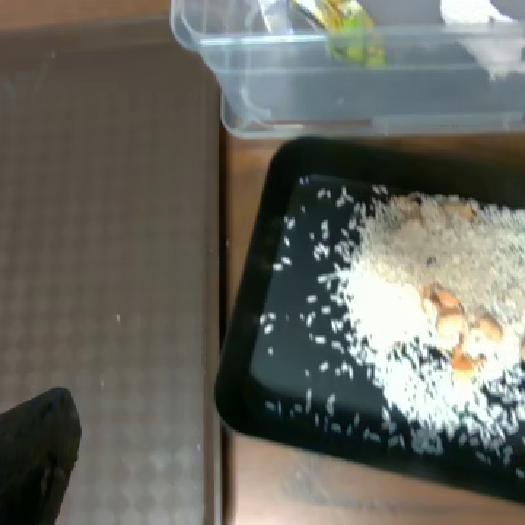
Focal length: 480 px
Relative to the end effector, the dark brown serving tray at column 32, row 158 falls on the left.
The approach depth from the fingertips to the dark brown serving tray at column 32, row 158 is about 288mm.
